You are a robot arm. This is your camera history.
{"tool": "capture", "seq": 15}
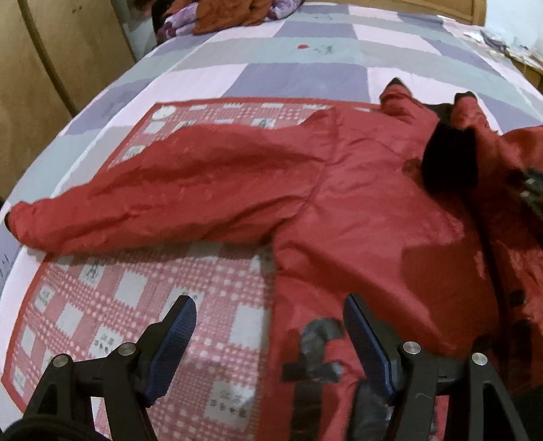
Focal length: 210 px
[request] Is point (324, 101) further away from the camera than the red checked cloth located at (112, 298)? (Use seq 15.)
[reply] Yes.
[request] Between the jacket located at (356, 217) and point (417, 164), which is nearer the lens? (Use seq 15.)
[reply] The jacket located at (356, 217).
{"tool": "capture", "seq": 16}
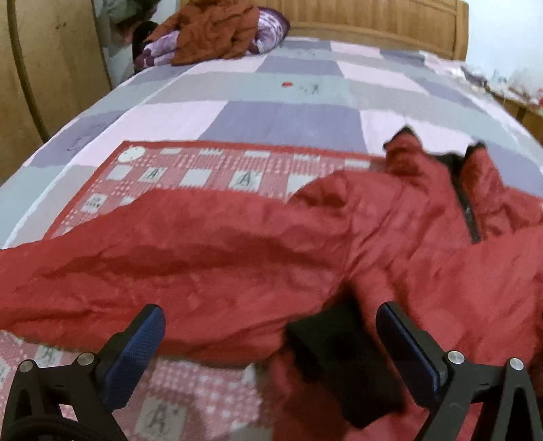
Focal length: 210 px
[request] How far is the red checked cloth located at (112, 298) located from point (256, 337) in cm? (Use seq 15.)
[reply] 16.5 centimeters.
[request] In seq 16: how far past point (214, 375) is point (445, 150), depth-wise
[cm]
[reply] 15.2 centimeters.
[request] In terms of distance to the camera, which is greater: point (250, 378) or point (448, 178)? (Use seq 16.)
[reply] Point (448, 178).
